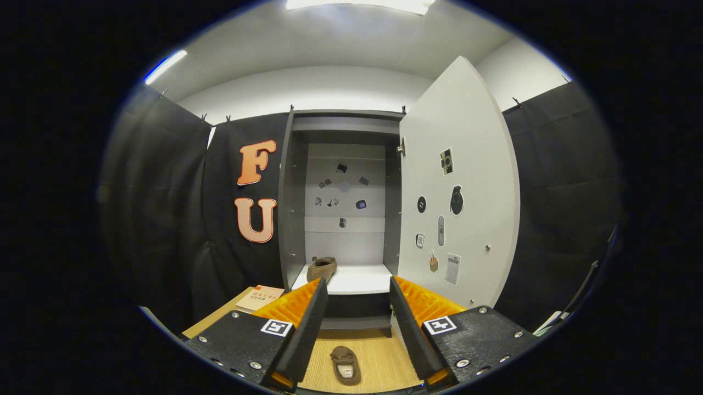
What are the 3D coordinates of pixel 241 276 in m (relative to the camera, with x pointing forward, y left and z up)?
(0.816, 0.674, -0.480)

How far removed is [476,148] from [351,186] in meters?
0.604

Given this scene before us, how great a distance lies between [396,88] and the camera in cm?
102.3

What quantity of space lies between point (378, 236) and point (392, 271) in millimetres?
191

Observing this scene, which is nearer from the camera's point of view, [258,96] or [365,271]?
[365,271]

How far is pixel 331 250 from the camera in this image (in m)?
0.721

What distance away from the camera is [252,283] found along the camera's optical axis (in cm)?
81.9

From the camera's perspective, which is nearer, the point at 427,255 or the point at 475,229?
the point at 475,229

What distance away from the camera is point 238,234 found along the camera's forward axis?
827mm

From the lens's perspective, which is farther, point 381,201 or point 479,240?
point 381,201

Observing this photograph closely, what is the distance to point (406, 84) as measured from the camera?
40.75 inches

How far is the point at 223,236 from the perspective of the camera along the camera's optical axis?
81.2cm

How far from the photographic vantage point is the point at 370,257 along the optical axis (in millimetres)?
738

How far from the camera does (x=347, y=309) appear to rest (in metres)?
0.574

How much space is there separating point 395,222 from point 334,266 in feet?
0.887

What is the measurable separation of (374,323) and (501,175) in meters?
0.609

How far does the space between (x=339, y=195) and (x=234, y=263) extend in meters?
0.776

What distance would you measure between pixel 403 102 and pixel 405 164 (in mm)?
910

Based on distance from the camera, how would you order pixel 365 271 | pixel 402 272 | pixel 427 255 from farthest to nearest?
pixel 365 271 → pixel 402 272 → pixel 427 255

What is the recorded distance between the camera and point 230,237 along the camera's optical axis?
81.9 cm

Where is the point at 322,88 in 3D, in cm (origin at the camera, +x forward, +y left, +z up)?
(96.9, 23.2, 91.0)

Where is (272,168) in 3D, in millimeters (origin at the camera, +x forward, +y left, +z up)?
(851, 441, 220)

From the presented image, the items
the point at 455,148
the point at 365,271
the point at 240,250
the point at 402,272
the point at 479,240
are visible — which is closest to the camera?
the point at 479,240
